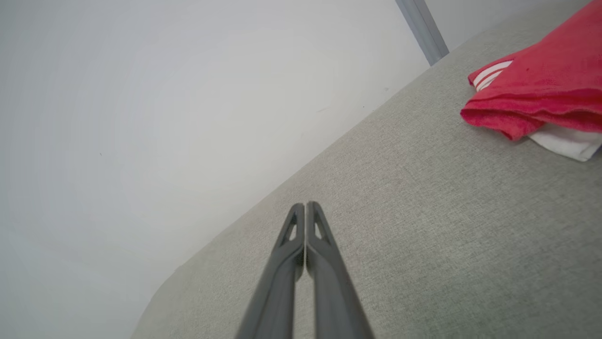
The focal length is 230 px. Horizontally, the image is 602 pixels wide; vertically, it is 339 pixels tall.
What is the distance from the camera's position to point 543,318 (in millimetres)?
116

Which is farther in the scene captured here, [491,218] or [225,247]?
[225,247]

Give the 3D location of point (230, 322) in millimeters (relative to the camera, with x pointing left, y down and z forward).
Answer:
(85, 187, 277)

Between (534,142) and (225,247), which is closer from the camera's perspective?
(534,142)

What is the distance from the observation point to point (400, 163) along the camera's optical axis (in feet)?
0.841

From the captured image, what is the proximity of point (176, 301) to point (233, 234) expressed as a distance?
17.2 cm

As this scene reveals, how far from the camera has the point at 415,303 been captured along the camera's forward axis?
0.529 ft

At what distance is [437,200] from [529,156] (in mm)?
74

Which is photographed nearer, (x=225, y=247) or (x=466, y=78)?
(x=466, y=78)

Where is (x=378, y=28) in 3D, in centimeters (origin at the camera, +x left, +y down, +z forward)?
(-17.0, -30.4, 49.3)

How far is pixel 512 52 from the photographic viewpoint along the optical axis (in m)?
0.263

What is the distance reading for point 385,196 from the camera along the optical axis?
0.238 m

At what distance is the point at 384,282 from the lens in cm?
18.4

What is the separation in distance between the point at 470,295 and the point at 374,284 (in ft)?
0.220

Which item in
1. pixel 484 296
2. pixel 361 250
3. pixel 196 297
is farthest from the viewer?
pixel 196 297

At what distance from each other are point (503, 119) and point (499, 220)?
0.295 ft

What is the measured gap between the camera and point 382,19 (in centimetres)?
48.5

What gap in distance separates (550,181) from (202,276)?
1.597 feet

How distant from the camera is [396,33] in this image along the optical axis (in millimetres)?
501

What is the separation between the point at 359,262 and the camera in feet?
0.684

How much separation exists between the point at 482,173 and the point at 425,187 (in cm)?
4.5

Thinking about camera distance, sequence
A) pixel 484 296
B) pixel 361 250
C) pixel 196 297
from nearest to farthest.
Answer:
pixel 484 296
pixel 361 250
pixel 196 297

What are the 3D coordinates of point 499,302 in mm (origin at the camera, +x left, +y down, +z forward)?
(-119, 80, 132)
